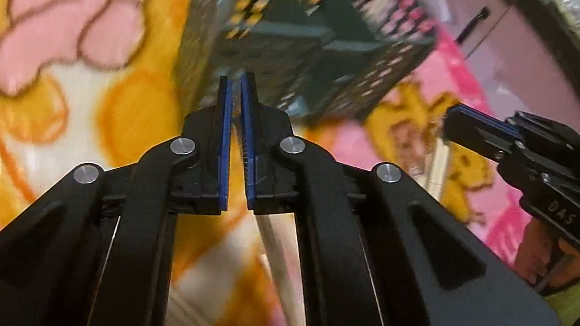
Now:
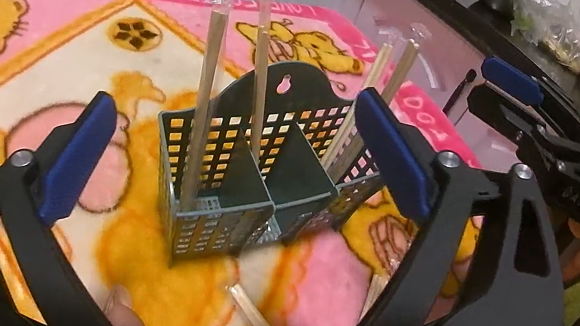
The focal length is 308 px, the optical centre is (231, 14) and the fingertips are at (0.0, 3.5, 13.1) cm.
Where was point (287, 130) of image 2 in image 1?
out of view
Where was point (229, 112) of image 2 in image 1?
out of view
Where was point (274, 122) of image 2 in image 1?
out of view
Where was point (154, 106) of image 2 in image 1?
out of view
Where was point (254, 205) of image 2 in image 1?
[305, 32]
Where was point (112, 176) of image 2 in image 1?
[125, 32]
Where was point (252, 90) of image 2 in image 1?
out of view
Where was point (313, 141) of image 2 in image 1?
[352, 1]
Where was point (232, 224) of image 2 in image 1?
[275, 62]
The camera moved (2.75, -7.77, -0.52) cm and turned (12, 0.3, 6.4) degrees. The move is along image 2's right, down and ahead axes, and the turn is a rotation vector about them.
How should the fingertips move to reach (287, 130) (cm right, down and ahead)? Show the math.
Same point in image 1: out of view, so can't triangulate
Depth ≈ 24.1 cm
Right of the camera ≈ 4.7 cm
Down from the camera ≈ 9.7 cm
From the fingertips = (right, down, depth) - fingertips = (4.7, 9.7, 24.1) - (0.0, 3.5, 13.1) = (4.7, 6.2, 11.0) cm
Between the fingers? no
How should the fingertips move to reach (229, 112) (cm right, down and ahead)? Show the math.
Same point in image 1: out of view, so can't triangulate
Depth ≈ 21.0 cm
Right of the camera ≈ -0.2 cm
Down from the camera ≈ 6.9 cm
From the fingertips = (right, down, depth) - fingertips = (-0.2, 6.9, 21.0) - (0.0, 3.5, 13.1) = (-0.2, 3.4, 7.9) cm
Between the fingers? no
